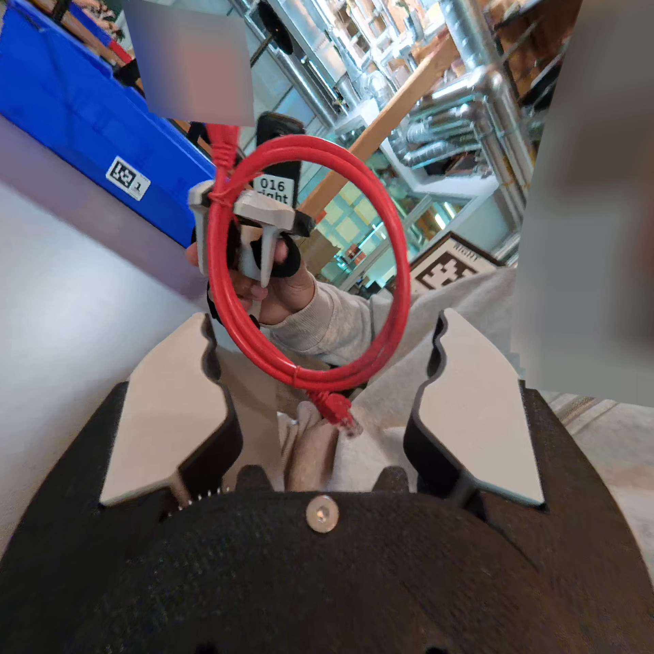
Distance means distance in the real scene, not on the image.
| Distance (the point at <128, 197>, the point at <130, 438>) | 0.397 metres |
| deeper object, the point at <608, 466> vs the point at <128, 197> | The point at <128, 197> |
| the point at <529, 611> camera distance | 0.040 metres |
